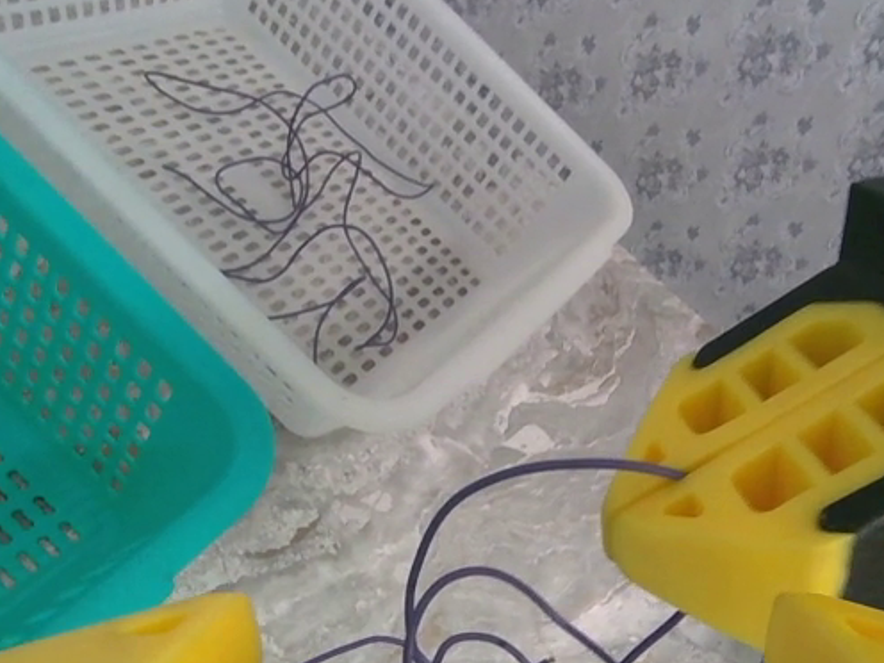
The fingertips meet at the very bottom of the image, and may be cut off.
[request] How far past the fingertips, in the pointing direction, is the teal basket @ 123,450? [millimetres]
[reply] 163mm
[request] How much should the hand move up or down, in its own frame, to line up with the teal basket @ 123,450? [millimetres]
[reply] Down: 75mm
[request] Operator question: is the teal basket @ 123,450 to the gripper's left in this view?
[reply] Yes
